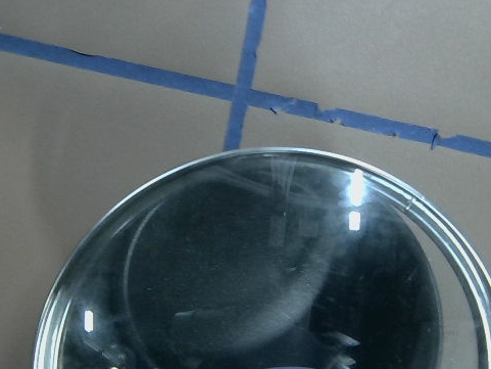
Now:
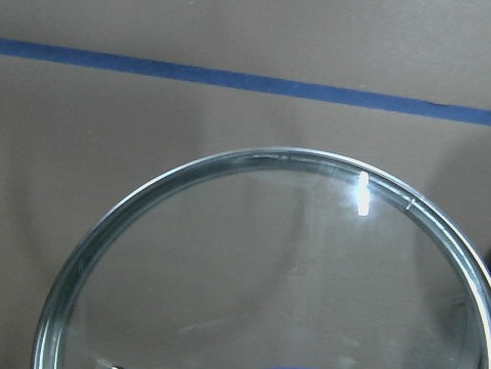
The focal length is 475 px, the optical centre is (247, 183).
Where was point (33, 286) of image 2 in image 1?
out of view
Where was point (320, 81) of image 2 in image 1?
out of view
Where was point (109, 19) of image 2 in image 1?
out of view
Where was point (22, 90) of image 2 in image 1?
out of view
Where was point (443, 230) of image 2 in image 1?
moved
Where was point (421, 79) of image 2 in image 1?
[65, 24]
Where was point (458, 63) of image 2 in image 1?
[108, 11]
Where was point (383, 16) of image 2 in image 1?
out of view
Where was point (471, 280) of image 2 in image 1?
moved
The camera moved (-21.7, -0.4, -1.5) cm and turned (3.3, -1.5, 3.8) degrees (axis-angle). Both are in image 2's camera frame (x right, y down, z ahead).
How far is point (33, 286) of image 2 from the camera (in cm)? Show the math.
Same point in image 1: out of view, so can't triangulate
Estimated depth ~ 29.4 cm
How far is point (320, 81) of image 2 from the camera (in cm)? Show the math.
Same point in image 1: out of view, so can't triangulate
Estimated depth ~ 30.0 cm
